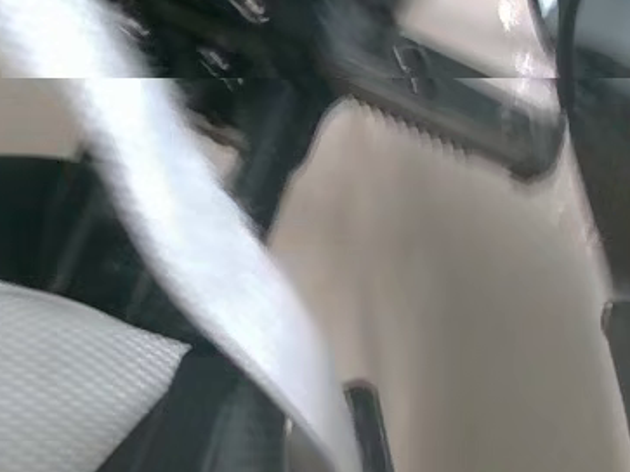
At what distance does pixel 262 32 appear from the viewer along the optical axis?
0.393 ft

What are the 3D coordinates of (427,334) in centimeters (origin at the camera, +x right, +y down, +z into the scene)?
(3.3, 2.9, 19.7)

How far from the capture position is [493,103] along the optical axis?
0.388ft

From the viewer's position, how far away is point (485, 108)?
0.117 metres

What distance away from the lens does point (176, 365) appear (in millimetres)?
86

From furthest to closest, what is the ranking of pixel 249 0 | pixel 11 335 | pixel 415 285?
1. pixel 415 285
2. pixel 249 0
3. pixel 11 335

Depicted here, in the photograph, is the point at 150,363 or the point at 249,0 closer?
the point at 150,363

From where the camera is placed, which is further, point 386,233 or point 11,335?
point 386,233

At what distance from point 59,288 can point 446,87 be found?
2.72 inches

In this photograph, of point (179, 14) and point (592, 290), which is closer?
point (179, 14)

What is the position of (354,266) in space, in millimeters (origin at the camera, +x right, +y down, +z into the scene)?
(12, 9, 200)

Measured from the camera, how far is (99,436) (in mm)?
79

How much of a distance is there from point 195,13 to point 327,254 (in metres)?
0.090

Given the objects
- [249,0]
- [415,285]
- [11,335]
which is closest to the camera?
[11,335]

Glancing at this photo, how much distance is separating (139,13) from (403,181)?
125 mm

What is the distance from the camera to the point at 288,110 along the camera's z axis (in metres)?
0.124

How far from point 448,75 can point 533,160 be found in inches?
0.82

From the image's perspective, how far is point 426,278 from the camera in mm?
211

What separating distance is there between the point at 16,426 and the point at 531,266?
0.647 ft

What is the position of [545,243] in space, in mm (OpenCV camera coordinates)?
(89, 3, 255)

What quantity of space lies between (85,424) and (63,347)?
0.41 inches

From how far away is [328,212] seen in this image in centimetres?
20.8

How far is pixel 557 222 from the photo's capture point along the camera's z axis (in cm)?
27.1
